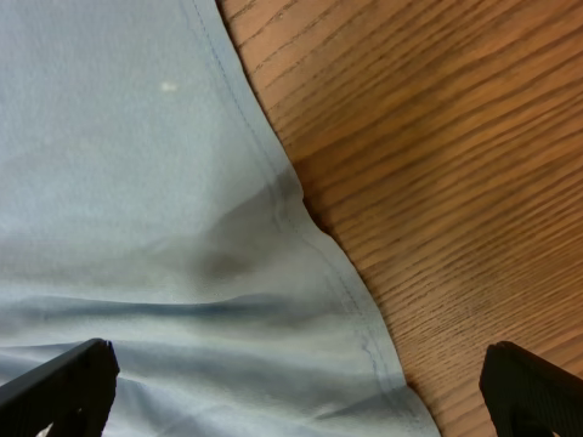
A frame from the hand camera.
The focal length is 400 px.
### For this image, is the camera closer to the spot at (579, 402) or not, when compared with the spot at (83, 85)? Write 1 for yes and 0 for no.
1

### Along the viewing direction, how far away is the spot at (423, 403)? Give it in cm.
23.1 centimeters

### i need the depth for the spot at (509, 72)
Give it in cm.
17.5 centimeters

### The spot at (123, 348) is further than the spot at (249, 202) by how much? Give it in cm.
3.1 centimeters

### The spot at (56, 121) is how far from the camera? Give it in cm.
19.2 centimeters

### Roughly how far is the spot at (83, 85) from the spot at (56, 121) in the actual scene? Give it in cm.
2.3 centimeters

